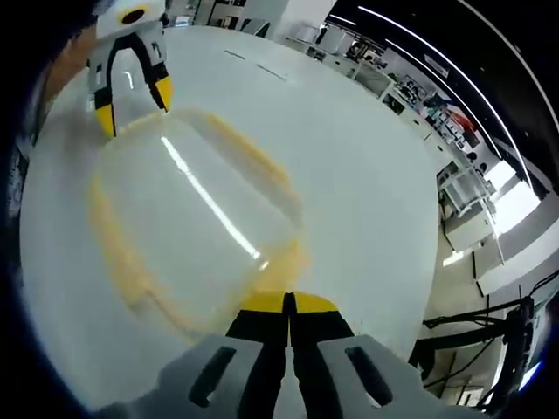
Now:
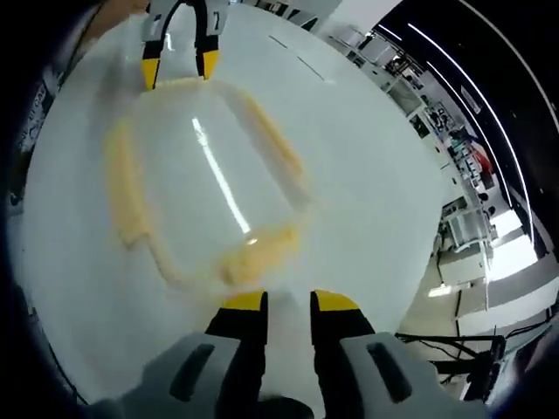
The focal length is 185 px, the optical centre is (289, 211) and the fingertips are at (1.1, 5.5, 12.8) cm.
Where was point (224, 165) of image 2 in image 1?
[211, 192]
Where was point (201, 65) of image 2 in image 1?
[158, 97]
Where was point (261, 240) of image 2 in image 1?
[271, 261]
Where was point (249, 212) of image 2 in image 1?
[253, 235]
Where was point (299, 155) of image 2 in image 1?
[280, 164]
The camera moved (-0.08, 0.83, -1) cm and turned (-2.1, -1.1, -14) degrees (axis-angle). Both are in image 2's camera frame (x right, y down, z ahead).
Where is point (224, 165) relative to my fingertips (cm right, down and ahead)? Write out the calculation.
In image 1: (211, 192)
Lens distortion: small
Without the rotation = (211, 192) rotated by (2.1, 1.1, 14) degrees = (222, 167)
Shift in x = 222 - 224 = -2 px, too small to triangulate
Depth ~ 14.6 cm
Right of the camera ~ -5.5 cm
Down from the camera ~ -3.9 cm
From the fingertips = (right, down, depth) - fingertips = (-5.5, -3.9, 14.6) - (1.1, 5.5, 12.8) = (-6.6, -9.4, 1.8) cm
If I closed now, would that point be between the fingertips? no
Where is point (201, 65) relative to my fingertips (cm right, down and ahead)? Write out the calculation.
In image 1: (158, 97)
Lens distortion: too large to triangulate
Depth ~ 14.9 cm
Right of the camera ~ -10.6 cm
Down from the camera ~ -17.7 cm
From the fingertips = (right, down, depth) - fingertips = (-10.6, -17.7, 14.9) - (1.1, 5.5, 12.8) = (-11.7, -23.2, 2.1) cm
If I closed now, would that point be between the fingertips? no
